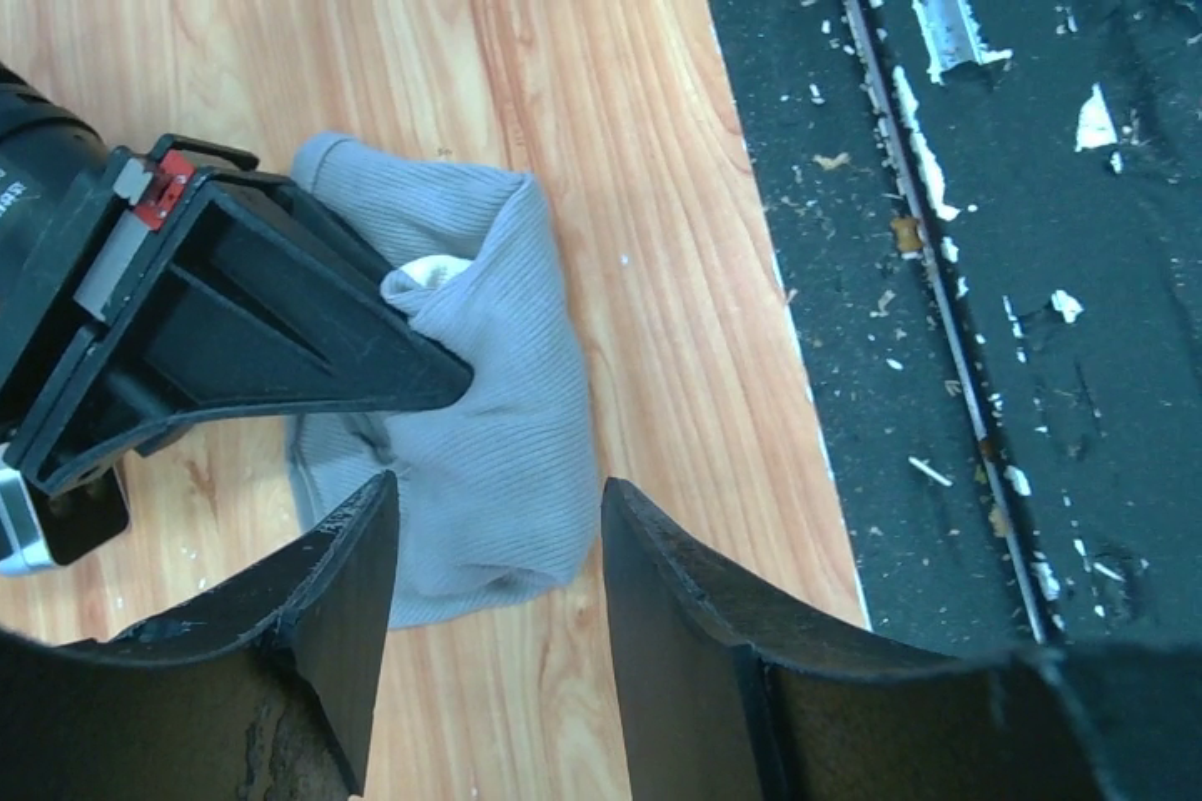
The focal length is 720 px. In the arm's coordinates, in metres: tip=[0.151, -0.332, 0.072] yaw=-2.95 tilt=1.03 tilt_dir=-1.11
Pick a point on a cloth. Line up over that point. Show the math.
Cloth: at (491, 459)
Where the gripper would land: (568, 488)
Error right in the image ≈ -0.019 m
Error up in the image ≈ 0.008 m
Image right, in the arm's axes = (cos(yaw), sin(yaw)) = (cos(-2.95), sin(-2.95)) = (-0.982, -0.190)
Image up, in the arm's axes = (-sin(yaw), cos(yaw)) = (0.190, -0.982)
Move = error right × image right + error up × image up = -0.019 × (-0.982, -0.190) + 0.008 × (0.190, -0.982) = (0.020, -0.004) m
New position = tip + move = (0.151, -0.332) + (0.020, -0.004) = (0.171, -0.336) m
Length of the move = √(0.020² + (-0.004)²) = 0.02040 m
Lined up before moving (within 0.02 m)? 0.02040 ≥ 0.02, so no
